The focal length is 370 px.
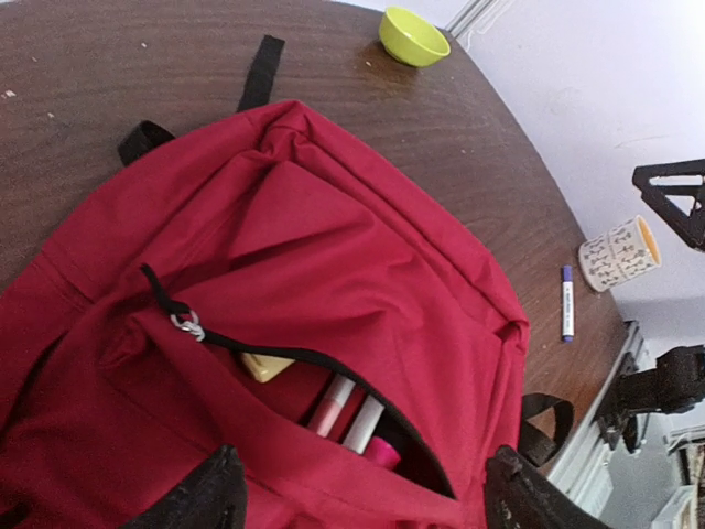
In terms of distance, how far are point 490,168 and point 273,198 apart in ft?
1.205

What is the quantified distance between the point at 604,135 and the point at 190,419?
2.451 feet

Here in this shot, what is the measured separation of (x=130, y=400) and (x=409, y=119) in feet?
1.353

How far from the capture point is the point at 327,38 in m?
0.419

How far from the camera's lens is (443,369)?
24.2cm

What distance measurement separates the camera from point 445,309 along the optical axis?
0.260m

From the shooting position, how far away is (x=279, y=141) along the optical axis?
9.26 inches

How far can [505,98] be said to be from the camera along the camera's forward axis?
0.687 metres

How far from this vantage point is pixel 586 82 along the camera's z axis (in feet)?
1.798

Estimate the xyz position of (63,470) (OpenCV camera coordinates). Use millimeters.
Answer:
(-144, 94, 122)

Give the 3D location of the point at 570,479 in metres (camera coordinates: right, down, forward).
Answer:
(0.243, 0.238, 0.341)

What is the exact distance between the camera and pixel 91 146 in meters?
0.218

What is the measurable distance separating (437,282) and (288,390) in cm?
13.3

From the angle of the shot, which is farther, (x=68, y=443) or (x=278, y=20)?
(x=278, y=20)

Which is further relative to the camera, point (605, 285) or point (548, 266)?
point (605, 285)

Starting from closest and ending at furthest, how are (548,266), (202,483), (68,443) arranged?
(202,483), (68,443), (548,266)

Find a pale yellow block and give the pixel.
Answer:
(268, 366)

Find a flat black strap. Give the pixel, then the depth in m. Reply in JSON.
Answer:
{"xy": [259, 69], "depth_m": 0.331}

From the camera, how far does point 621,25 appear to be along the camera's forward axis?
0.452m
